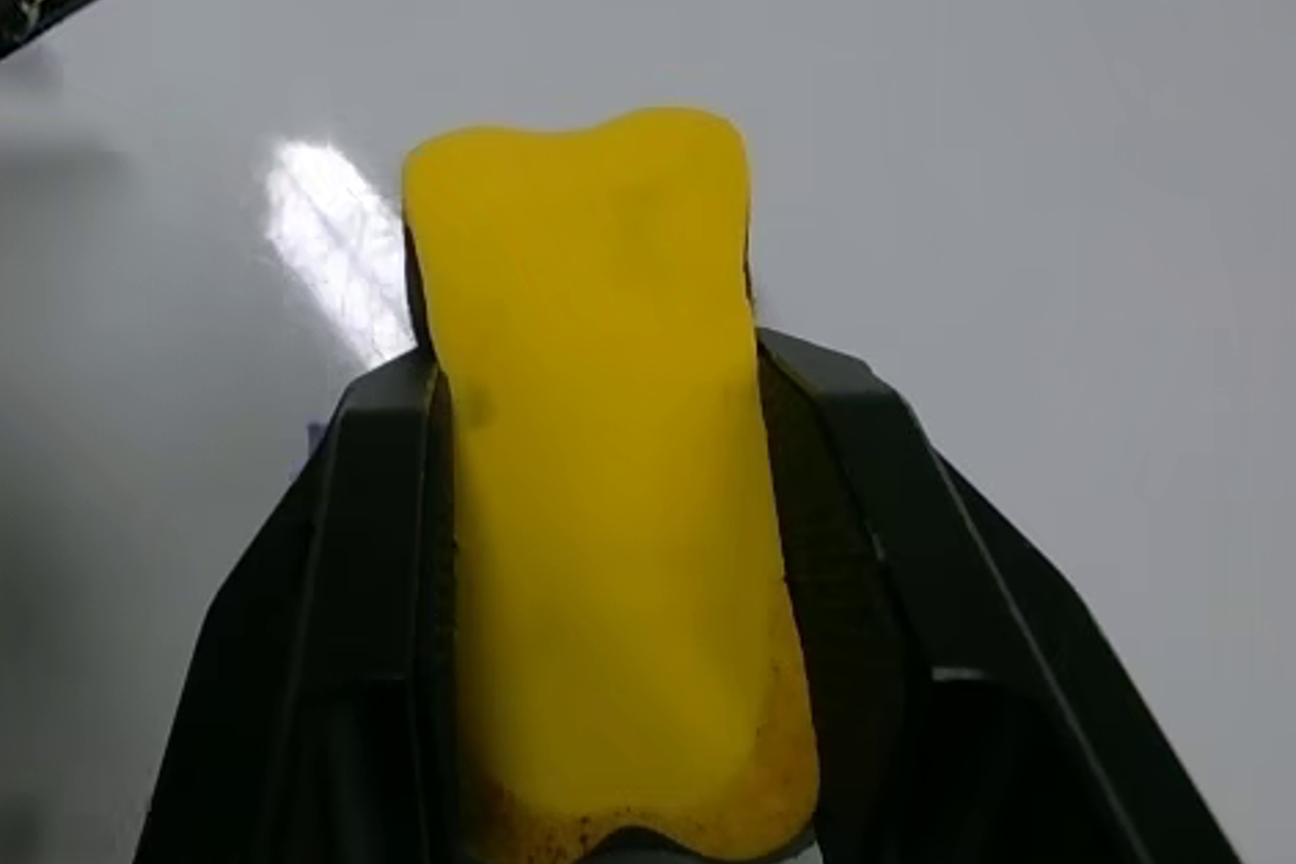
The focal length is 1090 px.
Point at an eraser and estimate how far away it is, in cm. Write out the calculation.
Location: (601, 452)
Edges: (576, 131), (646, 830)
Size in the image = sqrt((646 - 576)^2 + (830 - 131)^2) = 702 px
Actual size: about 6.2 cm
Distance = focal length * actual size / size in the image = 1090 * 6.2 / 702 = 9.6 cm
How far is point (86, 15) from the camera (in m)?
0.141
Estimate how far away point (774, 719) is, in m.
0.080
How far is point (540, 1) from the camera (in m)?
0.140
